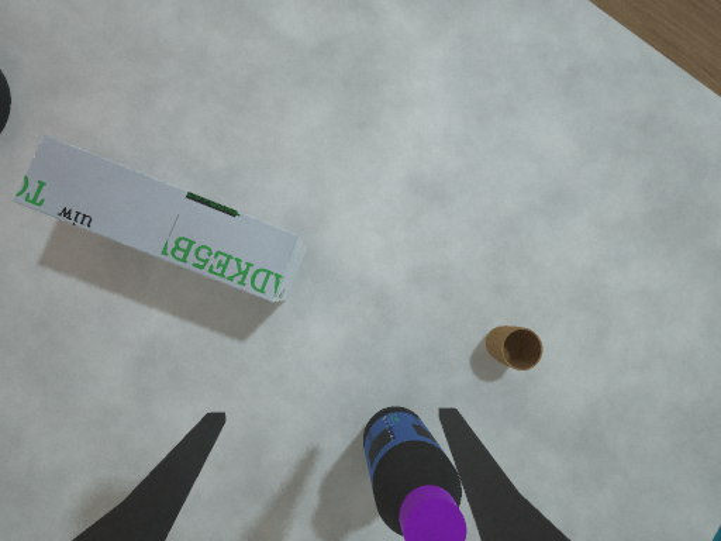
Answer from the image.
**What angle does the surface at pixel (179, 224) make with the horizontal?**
0°

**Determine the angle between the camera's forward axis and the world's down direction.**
5°

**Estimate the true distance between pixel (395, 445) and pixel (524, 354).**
0.13 m

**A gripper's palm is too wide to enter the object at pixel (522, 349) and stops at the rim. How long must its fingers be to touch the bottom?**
0.03 m

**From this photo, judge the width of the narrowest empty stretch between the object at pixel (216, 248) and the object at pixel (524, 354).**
0.16 m

